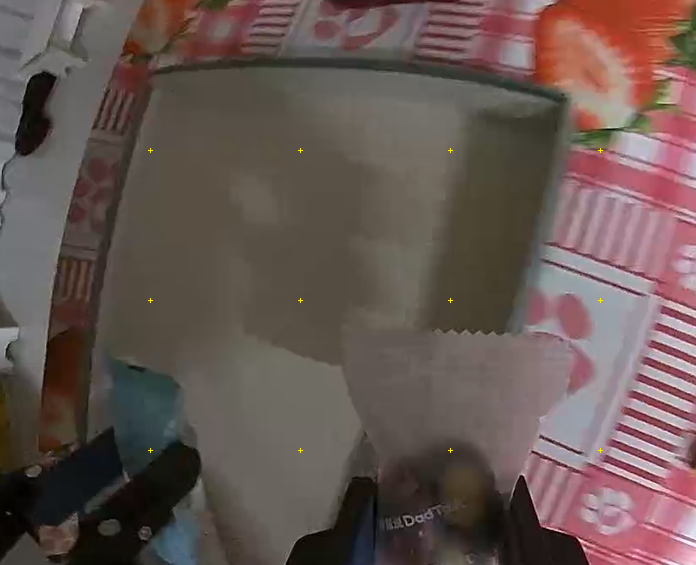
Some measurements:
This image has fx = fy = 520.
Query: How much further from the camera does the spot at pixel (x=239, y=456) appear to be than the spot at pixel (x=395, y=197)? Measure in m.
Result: About 0.033 meters.
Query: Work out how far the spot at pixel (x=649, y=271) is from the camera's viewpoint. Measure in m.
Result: About 0.165 meters.
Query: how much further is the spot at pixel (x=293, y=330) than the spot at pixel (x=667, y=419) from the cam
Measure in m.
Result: About 0.076 meters.
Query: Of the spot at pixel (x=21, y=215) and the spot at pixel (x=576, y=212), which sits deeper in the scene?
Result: The spot at pixel (x=21, y=215).
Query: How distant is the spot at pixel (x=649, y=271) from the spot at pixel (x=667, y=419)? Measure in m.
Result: About 0.055 meters.
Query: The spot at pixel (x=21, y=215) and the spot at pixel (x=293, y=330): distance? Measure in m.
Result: About 1.766 meters.
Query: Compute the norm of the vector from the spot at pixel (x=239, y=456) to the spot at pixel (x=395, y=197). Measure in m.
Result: About 0.145 meters.
